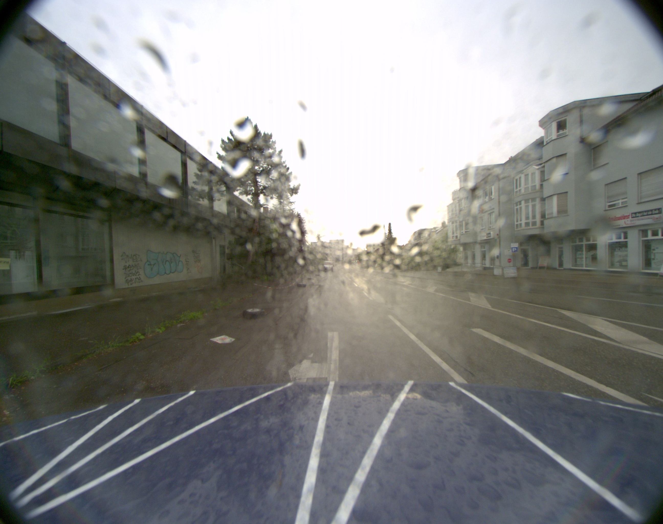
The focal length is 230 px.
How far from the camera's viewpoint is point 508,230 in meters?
22.1

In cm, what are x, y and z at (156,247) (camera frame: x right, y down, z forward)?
(-833, -82, 1101)

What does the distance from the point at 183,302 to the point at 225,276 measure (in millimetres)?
7137

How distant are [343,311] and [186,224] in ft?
30.2

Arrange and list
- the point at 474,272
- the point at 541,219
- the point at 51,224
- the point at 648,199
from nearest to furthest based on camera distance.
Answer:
the point at 51,224 < the point at 648,199 < the point at 541,219 < the point at 474,272

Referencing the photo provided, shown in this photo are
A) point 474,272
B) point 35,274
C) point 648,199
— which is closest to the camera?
point 35,274

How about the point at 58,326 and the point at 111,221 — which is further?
the point at 111,221

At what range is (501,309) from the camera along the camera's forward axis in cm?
755

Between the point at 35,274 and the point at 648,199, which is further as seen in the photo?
the point at 648,199

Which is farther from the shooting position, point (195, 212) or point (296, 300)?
point (195, 212)

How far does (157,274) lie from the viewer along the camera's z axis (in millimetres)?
10992

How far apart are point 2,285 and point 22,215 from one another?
76.1 inches

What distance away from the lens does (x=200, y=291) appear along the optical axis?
44.8 ft

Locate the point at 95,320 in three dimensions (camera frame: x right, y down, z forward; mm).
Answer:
(-6553, 1545, 6423)

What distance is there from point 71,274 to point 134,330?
6179 mm

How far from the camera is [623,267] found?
1474cm

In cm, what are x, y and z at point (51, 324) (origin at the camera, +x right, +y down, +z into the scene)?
(-734, 155, 606)

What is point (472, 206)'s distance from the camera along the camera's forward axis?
91.3 ft

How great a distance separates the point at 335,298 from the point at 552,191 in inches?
759

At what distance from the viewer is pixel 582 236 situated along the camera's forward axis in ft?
56.8

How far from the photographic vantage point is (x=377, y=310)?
322 inches

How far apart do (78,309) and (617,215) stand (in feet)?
90.2

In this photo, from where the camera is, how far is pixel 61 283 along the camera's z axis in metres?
8.51
